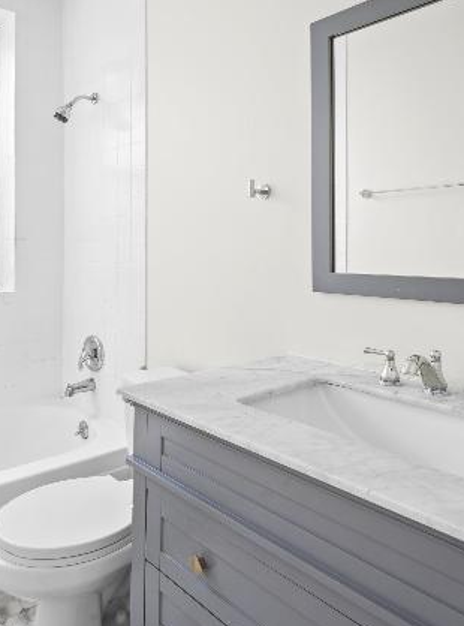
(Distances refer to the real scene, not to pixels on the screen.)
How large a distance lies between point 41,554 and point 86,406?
4.15 feet

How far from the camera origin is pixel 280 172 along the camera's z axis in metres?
1.71

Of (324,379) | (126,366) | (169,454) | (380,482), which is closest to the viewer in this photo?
(380,482)

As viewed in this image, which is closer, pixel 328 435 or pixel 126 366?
pixel 328 435

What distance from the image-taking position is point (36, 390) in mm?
2915

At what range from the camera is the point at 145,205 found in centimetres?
227

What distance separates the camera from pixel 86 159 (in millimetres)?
2661

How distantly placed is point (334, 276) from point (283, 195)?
0.32 metres

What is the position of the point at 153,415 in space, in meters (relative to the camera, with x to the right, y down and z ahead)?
(-0.17, 0.22, 1.25)

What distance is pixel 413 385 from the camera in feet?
4.58

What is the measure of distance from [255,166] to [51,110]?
5.06ft

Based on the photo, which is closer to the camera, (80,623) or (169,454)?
(169,454)

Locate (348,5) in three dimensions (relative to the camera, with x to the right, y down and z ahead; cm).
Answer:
(32, -85, 148)

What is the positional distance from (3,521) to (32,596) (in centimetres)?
22

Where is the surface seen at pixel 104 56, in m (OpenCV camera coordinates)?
(-0.59, -1.19, 2.46)

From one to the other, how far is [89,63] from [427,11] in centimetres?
177

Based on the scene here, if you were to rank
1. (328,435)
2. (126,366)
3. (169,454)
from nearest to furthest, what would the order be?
(328,435)
(169,454)
(126,366)

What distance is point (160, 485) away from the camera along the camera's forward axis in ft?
4.06

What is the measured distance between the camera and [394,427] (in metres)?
1.33

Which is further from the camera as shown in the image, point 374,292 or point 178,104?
point 178,104

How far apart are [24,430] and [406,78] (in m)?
2.29

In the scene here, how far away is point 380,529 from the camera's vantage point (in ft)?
2.74

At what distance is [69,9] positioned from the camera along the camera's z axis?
8.86ft
